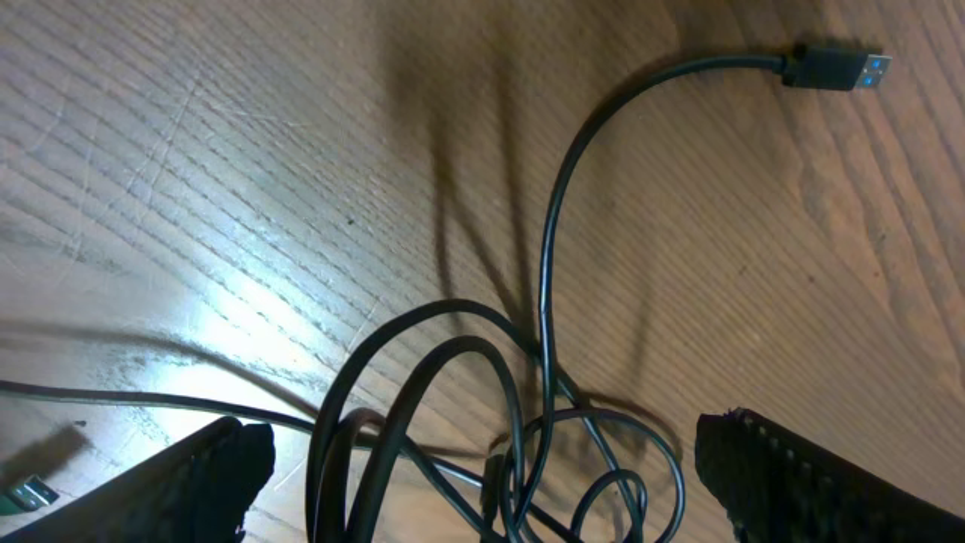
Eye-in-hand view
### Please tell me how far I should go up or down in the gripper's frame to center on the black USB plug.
0.06 metres up

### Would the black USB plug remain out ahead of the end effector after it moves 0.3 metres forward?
no

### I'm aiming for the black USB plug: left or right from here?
right

